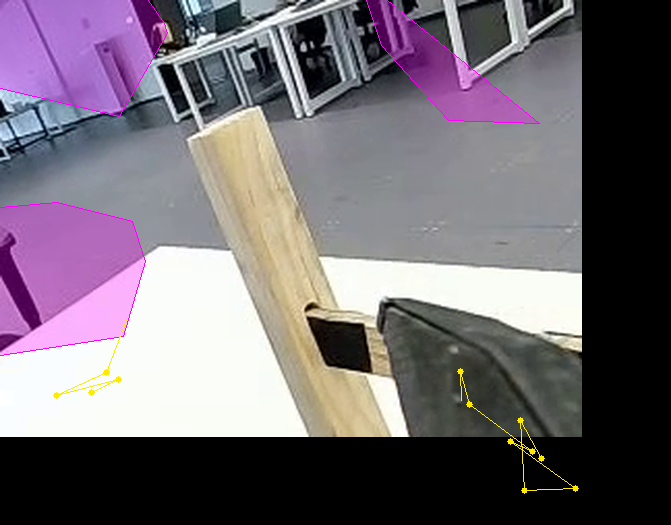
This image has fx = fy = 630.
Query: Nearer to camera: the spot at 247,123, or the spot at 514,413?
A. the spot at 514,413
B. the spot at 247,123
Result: A
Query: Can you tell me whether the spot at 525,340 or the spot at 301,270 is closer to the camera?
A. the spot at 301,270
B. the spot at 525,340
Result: B
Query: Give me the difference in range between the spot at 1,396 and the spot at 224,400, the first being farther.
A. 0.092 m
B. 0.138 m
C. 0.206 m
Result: B
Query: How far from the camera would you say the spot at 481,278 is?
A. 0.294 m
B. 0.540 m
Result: B
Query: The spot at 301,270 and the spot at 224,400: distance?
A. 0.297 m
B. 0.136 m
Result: A
